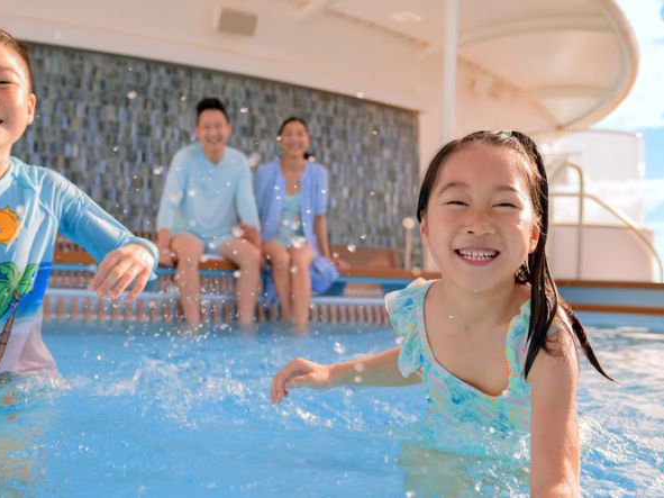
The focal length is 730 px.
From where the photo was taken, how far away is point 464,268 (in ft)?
4.92

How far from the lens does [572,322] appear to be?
63.9 inches

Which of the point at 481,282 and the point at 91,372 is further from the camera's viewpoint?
the point at 91,372

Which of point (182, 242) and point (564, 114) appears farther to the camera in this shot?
point (564, 114)

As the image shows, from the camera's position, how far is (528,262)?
5.66 ft

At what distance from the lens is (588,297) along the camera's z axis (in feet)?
25.4

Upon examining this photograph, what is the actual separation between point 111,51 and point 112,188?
1.71 metres

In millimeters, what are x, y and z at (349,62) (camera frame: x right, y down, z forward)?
(266, -2795, 10919)

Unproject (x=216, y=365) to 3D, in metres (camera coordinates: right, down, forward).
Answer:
(-0.55, 0.55, 3.43)

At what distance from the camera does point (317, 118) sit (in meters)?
10.6

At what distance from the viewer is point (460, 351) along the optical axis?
1.80 metres

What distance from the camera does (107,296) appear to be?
69.0 inches

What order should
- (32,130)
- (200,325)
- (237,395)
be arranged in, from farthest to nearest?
(32,130) → (200,325) → (237,395)

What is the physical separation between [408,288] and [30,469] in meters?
1.07

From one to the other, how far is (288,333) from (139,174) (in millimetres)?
5165

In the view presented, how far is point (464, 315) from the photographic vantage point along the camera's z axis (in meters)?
1.78

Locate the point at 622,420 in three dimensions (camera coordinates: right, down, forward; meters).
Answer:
(1.03, 0.61, 2.63)

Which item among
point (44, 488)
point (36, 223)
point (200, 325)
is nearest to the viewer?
point (44, 488)

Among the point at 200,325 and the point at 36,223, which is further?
the point at 200,325

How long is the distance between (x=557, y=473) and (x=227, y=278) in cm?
466

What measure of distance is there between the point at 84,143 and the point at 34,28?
1457 mm

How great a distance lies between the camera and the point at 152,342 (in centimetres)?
434

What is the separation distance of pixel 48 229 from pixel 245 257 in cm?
343
